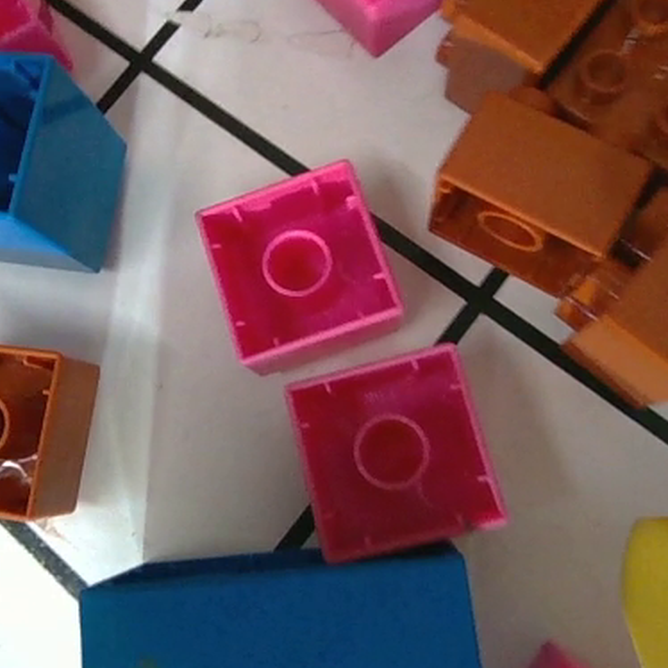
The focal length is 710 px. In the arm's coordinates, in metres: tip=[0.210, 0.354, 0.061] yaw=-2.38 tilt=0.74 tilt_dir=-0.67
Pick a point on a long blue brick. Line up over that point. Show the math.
Long blue brick: at (275, 640)
Spot straight below the gripper: (319, 549)
Offset right in the picture ≈ -0.007 m
Offset up in the picture ≈ -0.013 m
Picture right, in the arm's axes = (cos(yaw), sin(yaw)) = (cos(-2.38), sin(-2.38)) = (-0.724, -0.690)
Picture up, in the arm's axes = (-sin(yaw), cos(yaw)) = (0.690, -0.724)
Move = offset right × picture right + offset up × picture up = -0.007 × (-0.724, -0.690) + (-0.013) × (0.690, -0.724) = (-0.004, 0.014) m
Goal = tip + move = (0.210, 0.354) + (-0.004, 0.014) = (0.206, 0.368) m
Distance to move = √((-0.004)² + 0.014²) = 0.015 m
Lined up to begin with (within 0.02 m)? 0.015 < 0.02, so yes
